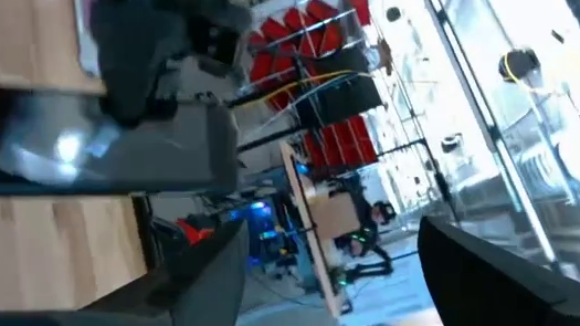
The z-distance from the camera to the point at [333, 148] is 324.5 cm.
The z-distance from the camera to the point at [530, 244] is 341.9 cm.
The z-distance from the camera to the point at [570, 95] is 267.1 cm.
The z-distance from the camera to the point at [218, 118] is 25.7 cm.
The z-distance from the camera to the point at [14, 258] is 35.0 cm.
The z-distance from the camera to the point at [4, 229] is 35.1 cm.
